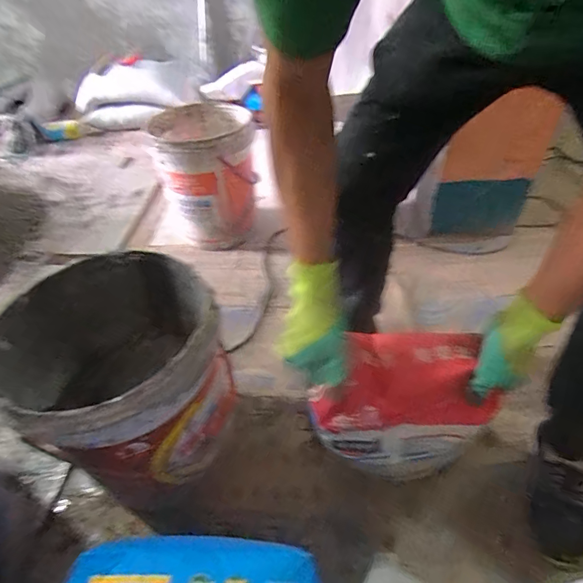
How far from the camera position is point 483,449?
68.7cm

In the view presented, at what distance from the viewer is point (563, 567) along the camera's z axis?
574 millimetres

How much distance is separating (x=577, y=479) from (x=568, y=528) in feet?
0.251

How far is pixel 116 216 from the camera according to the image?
4.396 ft

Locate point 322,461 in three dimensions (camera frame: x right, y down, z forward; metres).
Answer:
(0.056, 0.311, 0.701)

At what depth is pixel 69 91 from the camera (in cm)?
194.5

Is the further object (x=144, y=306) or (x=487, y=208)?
(x=487, y=208)

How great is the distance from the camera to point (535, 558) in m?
0.587

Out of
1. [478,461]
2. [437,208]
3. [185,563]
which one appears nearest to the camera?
[185,563]

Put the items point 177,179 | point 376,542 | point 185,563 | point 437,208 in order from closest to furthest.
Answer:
point 185,563, point 376,542, point 177,179, point 437,208

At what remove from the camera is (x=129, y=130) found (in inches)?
73.43

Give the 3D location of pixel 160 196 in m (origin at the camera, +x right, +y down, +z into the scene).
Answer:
(-0.474, -0.343, 1.384)

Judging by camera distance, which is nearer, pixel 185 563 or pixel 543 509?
pixel 185 563

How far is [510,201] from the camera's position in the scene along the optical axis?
109.9 centimetres

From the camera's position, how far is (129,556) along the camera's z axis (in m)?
0.422

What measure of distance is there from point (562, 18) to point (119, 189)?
1398mm

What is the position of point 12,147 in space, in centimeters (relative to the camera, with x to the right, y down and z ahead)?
(-117.6, -60.7, 161.5)

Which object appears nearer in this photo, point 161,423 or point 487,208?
point 161,423

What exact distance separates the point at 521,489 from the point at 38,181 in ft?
5.663

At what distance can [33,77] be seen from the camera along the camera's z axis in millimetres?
1786

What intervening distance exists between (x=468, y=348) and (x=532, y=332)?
9.5 centimetres

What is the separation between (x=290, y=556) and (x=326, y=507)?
0.247 metres

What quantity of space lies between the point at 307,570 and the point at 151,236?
43.95 inches
